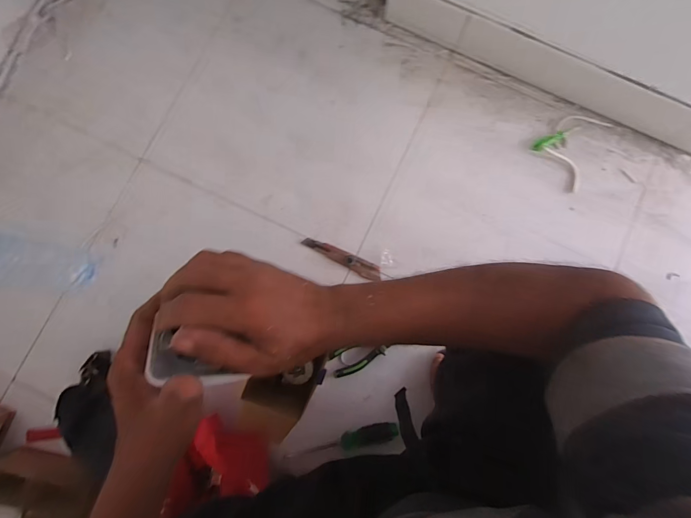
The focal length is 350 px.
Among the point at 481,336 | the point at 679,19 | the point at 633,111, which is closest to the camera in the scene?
the point at 481,336

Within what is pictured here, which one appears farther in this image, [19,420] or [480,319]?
[19,420]

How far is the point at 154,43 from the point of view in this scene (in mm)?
829

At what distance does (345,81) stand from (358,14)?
15.8 cm

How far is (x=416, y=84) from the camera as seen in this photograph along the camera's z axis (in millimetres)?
758

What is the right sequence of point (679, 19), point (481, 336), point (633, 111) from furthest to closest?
point (633, 111)
point (679, 19)
point (481, 336)

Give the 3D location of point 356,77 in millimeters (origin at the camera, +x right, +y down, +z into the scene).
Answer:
(24, -400, 772)

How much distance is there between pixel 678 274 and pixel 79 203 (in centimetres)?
123.2

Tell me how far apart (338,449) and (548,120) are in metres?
0.807

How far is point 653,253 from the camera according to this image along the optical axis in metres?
0.731

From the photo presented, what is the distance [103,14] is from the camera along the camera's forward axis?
781mm

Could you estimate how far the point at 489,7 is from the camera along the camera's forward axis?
70.9 cm

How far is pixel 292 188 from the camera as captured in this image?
2.424 ft

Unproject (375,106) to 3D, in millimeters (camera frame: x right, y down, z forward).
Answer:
(66, -332, 761)

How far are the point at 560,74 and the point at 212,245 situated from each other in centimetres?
81.5

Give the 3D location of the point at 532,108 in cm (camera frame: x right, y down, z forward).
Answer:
(40.4, -32.6, 75.7)

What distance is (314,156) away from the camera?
0.746 metres

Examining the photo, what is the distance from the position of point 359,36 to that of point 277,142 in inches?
12.09

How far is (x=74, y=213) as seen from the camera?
695mm

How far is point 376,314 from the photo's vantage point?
28.8 cm

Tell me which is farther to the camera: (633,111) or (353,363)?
(633,111)

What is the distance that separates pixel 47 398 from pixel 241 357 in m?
0.734

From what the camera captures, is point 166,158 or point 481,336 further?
point 166,158
